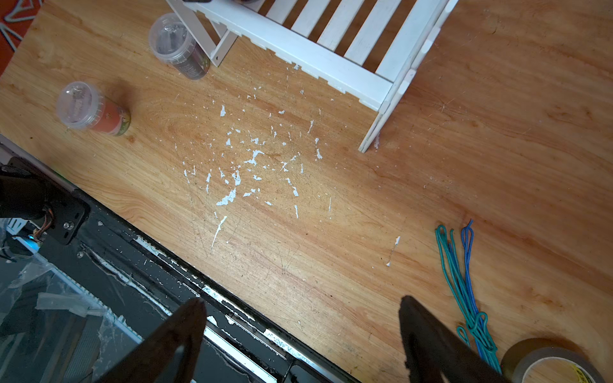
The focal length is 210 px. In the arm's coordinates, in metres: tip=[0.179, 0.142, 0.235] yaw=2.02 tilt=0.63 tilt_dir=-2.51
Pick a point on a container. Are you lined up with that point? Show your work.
Container: pixel (173, 44)
Where the gripper would land if lowered straight down: (320, 248)
Offset right in the image ≈ -0.217 m
Offset up in the image ≈ 0.280 m
Image right, in the arm's axes = (cos(yaw), sin(yaw)) = (cos(2.02), sin(2.02)) = (-0.434, 0.901)
Image up, in the arm's axes = (-sin(yaw), cos(yaw)) = (-0.901, -0.434)
Move = offset right × image right + offset up × image up = -0.217 × (-0.434, 0.901) + 0.280 × (-0.901, -0.434) = (-0.158, -0.317) m
Goal = tip + move = (0.179, 0.142) + (-0.158, -0.317) = (0.021, -0.175) m
Distance to move = √((-0.158)² + (-0.317)²) = 0.354 m
Lined up (within 0.02 m)? 0.354 ≥ 0.02, so no
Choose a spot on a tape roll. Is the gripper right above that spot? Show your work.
Tape roll: pixel (535, 350)
Where the gripper would land if lowered straight down: (320, 248)
Offset right in the image ≈ 0.252 m
Offset up in the image ≈ -0.101 m
Image right, in the arm's axes = (cos(yaw), sin(yaw)) = (cos(2.02), sin(2.02)) = (-0.434, 0.901)
Image up, in the arm's axes = (-sin(yaw), cos(yaw)) = (-0.901, -0.434)
Move = offset right × image right + offset up × image up = 0.252 × (-0.434, 0.901) + (-0.101) × (-0.901, -0.434) = (-0.018, 0.271) m
Goal = tip + move = (0.179, 0.142) + (-0.018, 0.271) = (0.161, 0.413) m
Distance to move = √((-0.018)² + 0.271²) = 0.272 m
Lined up (within 0.02 m)? 0.272 ≥ 0.02, so no
